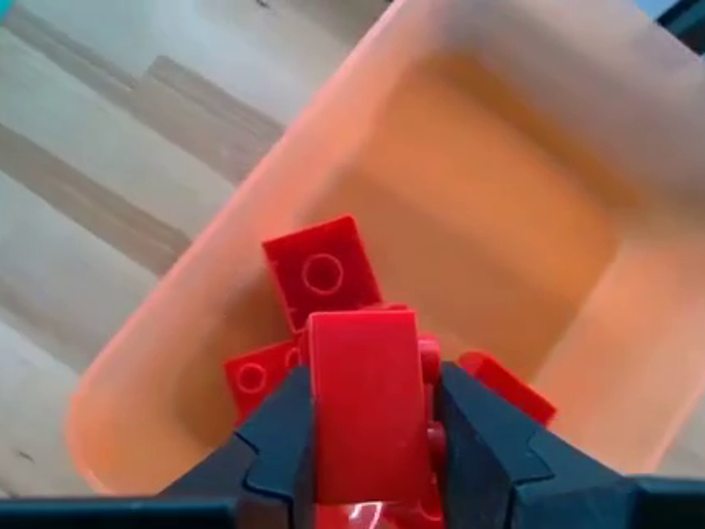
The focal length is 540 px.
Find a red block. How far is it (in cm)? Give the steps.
Position in the image: (326, 280)
Edges: (277, 287), (366, 258)
Apparent size = sqrt((366 - 277)^2 + (287 - 258)^2) = 94 px
Actual size: about 3.1 cm
Depth = focal length * actual size / apparent size = 540 * 3.1 / 94 = 17.8 cm
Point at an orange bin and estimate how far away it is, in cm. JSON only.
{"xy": [577, 189], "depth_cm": 21.1}
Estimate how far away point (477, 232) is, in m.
0.207
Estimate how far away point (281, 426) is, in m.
0.078
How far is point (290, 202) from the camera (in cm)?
19.9
